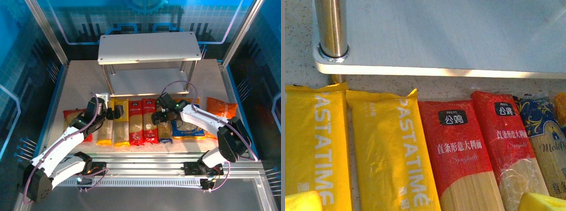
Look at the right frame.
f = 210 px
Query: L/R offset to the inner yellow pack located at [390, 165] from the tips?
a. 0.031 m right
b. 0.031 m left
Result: b. 0.031 m left
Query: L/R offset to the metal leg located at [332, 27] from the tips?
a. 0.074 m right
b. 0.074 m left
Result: b. 0.074 m left
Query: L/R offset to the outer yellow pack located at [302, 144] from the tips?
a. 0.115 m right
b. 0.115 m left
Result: b. 0.115 m left
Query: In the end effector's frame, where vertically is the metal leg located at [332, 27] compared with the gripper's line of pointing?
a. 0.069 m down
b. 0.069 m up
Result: b. 0.069 m up
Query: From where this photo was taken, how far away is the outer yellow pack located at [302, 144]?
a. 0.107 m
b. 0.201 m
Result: b. 0.201 m
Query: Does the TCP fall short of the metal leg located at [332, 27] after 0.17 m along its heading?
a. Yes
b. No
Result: b. No
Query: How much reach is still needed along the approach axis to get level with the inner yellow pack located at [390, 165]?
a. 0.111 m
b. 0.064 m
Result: a. 0.111 m
